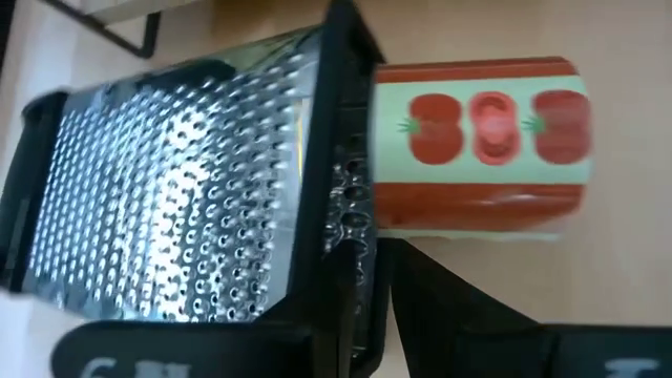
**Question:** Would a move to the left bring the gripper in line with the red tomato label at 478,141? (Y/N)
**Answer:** N.

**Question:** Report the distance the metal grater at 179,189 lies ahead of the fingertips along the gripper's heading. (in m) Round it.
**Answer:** Roughly 0.02 meters.

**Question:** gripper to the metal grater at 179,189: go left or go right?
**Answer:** Left.

